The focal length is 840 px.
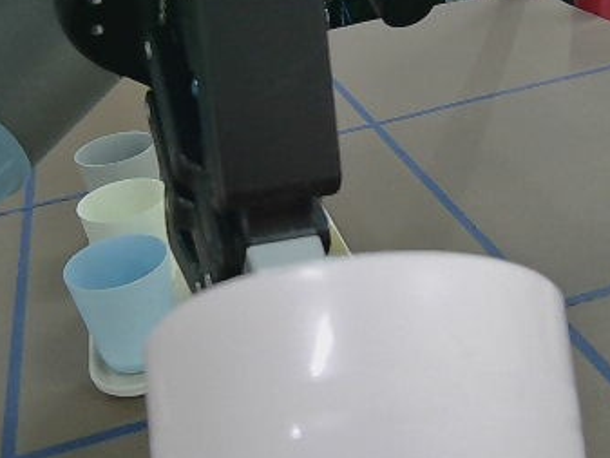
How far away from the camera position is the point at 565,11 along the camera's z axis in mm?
1233

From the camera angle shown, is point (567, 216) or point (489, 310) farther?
point (567, 216)

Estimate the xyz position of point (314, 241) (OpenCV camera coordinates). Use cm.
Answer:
(0.2, 0.3, 22.2)

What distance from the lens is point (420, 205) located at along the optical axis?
0.79 metres

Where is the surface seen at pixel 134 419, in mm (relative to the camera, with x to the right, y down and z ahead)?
(-119, 133, 590)

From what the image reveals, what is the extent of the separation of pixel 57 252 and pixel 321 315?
0.73 metres

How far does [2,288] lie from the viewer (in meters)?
0.77

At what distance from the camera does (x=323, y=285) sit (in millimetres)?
135

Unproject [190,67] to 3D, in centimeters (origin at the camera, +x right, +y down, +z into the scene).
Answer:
(-3.0, -4.2, 21.9)

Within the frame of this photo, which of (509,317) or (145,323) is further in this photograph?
(145,323)

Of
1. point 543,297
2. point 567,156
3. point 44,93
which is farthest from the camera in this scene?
point 567,156

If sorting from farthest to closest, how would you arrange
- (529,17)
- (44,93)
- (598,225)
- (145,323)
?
(529,17)
(598,225)
(145,323)
(44,93)

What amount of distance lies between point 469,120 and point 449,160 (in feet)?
0.35

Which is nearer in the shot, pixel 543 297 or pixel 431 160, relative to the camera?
pixel 543 297

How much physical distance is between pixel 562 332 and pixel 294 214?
8.2 centimetres

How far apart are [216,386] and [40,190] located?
0.86 m

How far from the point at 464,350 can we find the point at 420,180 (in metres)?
0.71

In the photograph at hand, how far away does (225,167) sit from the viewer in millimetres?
210

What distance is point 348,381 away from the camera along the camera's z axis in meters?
0.13

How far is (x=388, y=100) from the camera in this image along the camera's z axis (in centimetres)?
103.1

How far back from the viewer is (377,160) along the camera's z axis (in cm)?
88.9

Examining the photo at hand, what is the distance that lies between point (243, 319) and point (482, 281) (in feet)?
0.13

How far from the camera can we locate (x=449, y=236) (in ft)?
2.42
